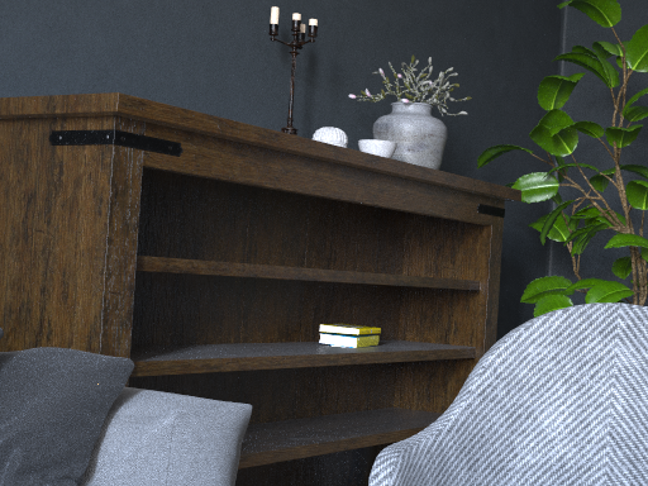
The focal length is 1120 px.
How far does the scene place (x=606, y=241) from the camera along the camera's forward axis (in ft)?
16.6

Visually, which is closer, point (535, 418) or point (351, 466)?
point (535, 418)

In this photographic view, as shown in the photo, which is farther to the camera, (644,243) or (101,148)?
(644,243)

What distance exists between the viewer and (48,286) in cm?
246

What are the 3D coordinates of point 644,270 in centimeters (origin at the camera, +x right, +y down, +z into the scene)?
(111, 9, 380)

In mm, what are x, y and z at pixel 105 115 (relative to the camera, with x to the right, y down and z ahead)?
(-451, -264, 2388)

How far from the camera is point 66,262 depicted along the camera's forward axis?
95.7 inches

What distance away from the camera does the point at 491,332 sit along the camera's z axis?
3827mm

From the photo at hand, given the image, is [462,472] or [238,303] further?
[238,303]

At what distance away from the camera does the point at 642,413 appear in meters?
1.79

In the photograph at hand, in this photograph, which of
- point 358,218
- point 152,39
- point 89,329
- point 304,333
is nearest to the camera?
point 89,329

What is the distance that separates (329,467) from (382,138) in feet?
3.61

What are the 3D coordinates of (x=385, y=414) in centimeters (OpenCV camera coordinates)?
(21, 58, 381)

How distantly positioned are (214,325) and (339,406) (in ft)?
2.35

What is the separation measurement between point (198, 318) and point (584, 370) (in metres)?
1.55

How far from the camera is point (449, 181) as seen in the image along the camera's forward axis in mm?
3453

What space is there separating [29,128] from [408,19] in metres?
1.94

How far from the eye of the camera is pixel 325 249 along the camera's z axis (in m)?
3.66

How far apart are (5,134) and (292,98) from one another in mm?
1003

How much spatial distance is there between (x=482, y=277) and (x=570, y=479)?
2016 mm

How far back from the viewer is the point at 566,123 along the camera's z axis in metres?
3.91

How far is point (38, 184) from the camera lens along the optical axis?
8.18ft

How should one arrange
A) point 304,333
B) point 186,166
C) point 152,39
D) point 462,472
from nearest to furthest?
point 462,472, point 186,166, point 152,39, point 304,333
